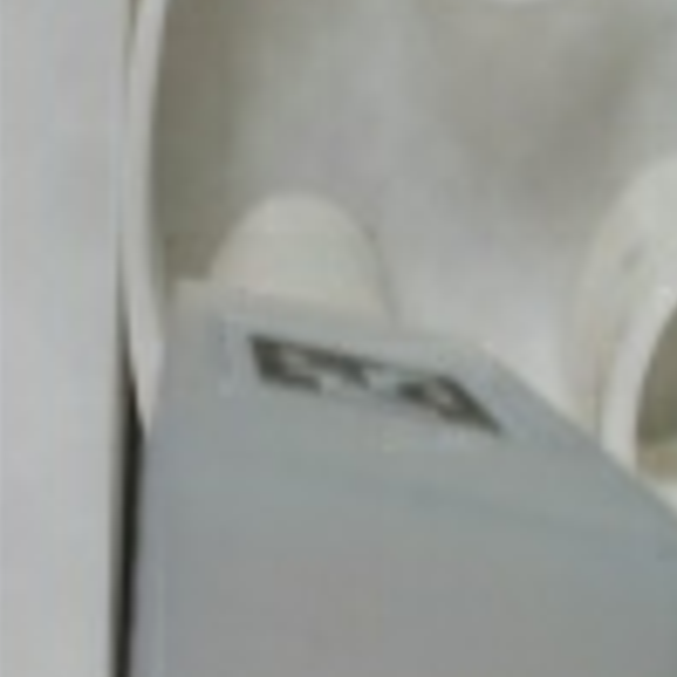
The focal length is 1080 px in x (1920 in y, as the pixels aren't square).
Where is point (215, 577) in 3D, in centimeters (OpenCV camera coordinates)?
(-0.7, 0.8, 6.3)

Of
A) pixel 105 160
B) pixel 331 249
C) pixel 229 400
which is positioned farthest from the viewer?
pixel 331 249

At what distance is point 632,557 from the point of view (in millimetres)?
66

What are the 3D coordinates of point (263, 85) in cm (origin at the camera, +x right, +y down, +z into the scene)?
(-1.1, -2.0, 15.2)

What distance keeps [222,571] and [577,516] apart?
0.070ft

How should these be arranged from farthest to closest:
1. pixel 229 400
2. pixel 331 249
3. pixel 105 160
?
pixel 331 249
pixel 105 160
pixel 229 400

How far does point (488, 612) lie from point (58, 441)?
8.4 centimetres

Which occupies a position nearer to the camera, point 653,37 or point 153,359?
point 153,359

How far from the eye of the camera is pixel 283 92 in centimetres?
15.3

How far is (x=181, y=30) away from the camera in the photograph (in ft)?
0.49

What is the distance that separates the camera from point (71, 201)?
13.2 cm

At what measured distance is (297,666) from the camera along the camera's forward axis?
0.07 metres

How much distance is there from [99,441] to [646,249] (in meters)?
0.08

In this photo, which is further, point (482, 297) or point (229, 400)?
point (482, 297)

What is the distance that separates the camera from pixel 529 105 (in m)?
0.16

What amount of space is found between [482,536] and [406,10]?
94mm

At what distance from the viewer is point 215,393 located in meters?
0.06

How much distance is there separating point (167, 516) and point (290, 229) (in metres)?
0.09

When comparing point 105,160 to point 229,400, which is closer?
point 229,400

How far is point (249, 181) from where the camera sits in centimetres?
15.4

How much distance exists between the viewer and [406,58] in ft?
0.51

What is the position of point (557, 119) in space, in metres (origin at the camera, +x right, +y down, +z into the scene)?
(0.031, -0.018, 0.158)

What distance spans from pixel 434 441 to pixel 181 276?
0.09 m
